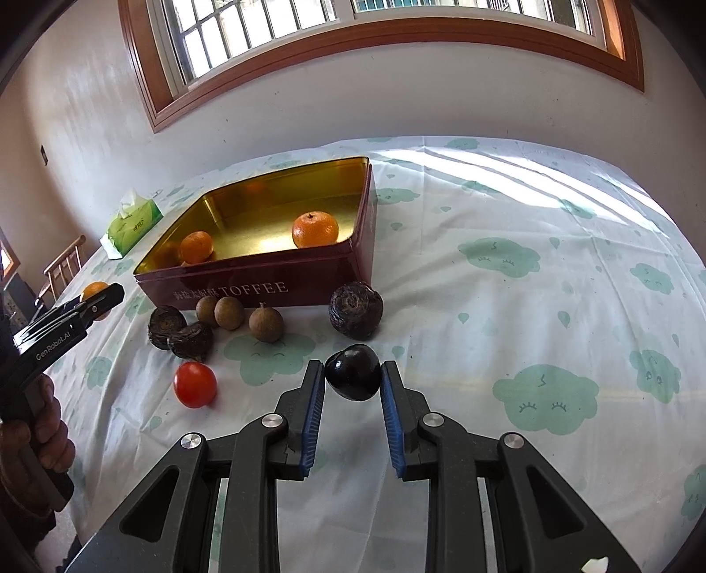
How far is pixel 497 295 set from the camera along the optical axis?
17.2 cm

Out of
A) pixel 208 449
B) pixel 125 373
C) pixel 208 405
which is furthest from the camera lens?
pixel 125 373

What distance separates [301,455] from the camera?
68 millimetres

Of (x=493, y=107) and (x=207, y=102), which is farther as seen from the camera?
(x=207, y=102)

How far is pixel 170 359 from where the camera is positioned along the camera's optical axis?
190 mm

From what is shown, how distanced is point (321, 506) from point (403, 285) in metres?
0.154

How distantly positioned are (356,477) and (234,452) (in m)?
0.077

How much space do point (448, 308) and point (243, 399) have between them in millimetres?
146

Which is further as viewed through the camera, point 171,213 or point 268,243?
point 171,213

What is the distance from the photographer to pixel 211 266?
18.3 cm

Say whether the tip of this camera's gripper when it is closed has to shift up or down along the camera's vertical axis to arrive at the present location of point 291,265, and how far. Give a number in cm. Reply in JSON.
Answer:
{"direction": "up", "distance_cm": 5.9}

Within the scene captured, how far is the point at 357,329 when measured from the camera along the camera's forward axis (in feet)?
0.537

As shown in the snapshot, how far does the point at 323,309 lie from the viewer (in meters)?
0.196

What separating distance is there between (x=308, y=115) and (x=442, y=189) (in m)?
0.501

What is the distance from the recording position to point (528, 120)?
0.420 m

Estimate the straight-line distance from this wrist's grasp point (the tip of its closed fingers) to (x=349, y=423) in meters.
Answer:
0.030

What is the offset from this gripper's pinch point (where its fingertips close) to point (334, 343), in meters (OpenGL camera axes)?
(-0.012, 0.009, -0.044)

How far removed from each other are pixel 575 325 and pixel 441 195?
0.667 feet

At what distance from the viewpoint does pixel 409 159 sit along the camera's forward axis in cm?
37.5

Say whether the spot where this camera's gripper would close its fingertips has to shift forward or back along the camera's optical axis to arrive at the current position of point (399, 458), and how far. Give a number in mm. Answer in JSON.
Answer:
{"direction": "back", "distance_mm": 60}

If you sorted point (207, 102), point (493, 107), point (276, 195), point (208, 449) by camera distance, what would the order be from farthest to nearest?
point (207, 102) → point (493, 107) → point (276, 195) → point (208, 449)

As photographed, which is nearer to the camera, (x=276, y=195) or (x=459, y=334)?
(x=459, y=334)

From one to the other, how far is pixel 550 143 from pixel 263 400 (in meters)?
0.740

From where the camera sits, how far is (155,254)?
0.244m

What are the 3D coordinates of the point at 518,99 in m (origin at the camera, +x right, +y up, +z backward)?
(0.373, 0.449, -0.393)

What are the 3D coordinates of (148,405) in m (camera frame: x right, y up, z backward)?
(-0.160, -0.083, -0.159)

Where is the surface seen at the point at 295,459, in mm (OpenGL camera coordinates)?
(-16, -45, -66)
